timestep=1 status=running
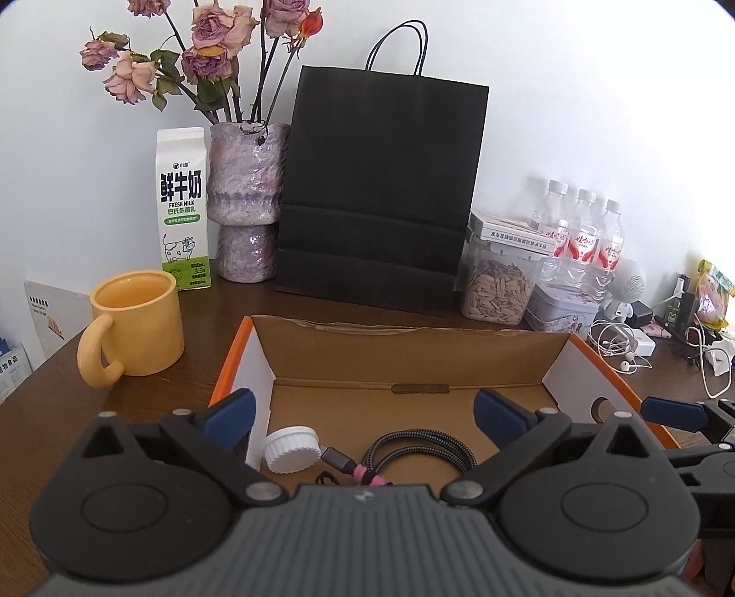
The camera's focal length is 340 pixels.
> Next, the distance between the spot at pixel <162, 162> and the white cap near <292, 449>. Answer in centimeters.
38.8 centimetres
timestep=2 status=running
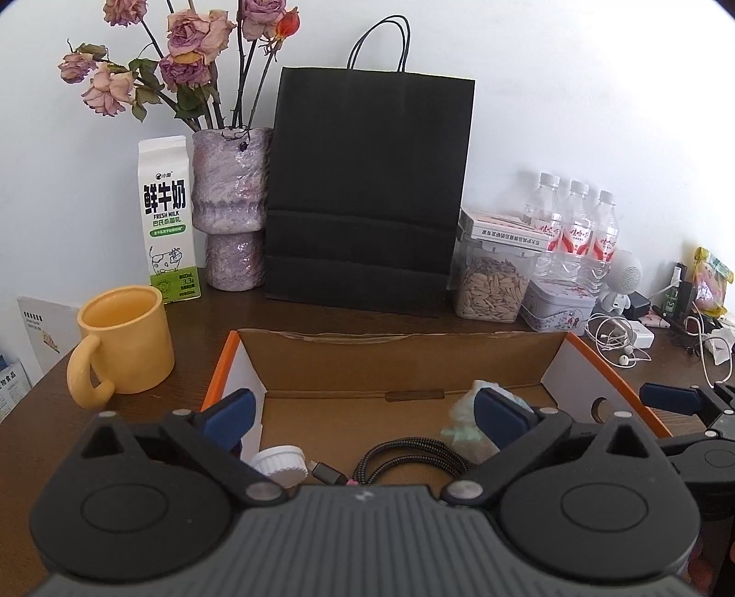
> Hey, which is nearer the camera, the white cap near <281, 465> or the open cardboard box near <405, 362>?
the white cap
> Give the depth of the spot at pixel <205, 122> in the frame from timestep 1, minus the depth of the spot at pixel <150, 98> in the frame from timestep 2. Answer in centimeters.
16.5 centimetres
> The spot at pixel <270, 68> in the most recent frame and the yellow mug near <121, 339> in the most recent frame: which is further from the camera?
the spot at pixel <270, 68> in the most recent frame
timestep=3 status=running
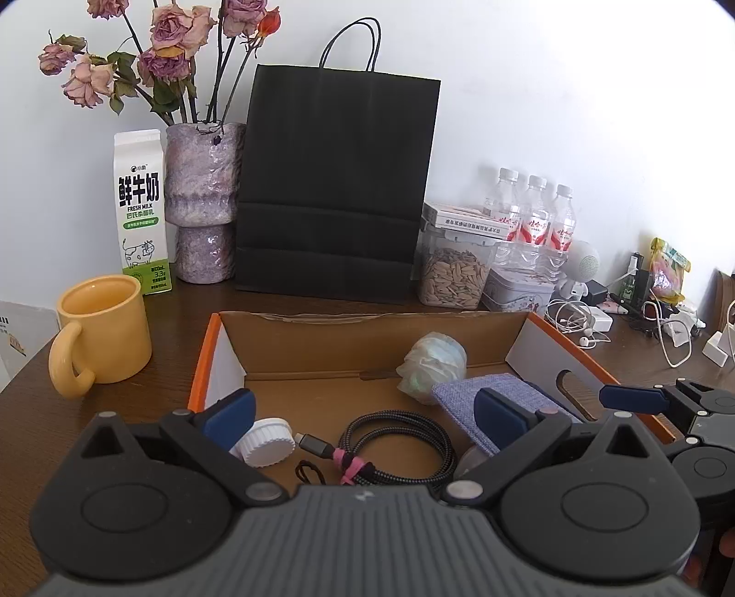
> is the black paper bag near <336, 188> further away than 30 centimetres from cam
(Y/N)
Y
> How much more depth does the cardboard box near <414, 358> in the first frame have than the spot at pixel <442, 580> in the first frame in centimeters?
27.0 centimetres
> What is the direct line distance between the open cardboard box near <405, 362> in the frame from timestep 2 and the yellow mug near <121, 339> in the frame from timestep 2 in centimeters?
25.5 centimetres
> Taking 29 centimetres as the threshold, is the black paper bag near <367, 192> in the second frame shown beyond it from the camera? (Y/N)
Y
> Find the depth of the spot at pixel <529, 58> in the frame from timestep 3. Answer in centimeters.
44.4 centimetres
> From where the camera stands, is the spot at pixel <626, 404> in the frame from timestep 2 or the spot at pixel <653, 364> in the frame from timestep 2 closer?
the spot at pixel <626, 404> in the frame from timestep 2
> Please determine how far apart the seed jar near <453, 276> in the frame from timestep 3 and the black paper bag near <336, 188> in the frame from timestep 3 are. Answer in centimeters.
20.7 centimetres
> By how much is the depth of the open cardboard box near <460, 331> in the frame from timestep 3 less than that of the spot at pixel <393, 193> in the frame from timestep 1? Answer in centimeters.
8.8 centimetres
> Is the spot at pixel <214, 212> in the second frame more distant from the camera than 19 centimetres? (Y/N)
Y
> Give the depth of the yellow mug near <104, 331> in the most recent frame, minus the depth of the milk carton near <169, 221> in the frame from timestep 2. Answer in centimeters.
-15.6 centimetres
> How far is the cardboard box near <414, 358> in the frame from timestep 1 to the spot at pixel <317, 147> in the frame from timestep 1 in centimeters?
29.8 centimetres
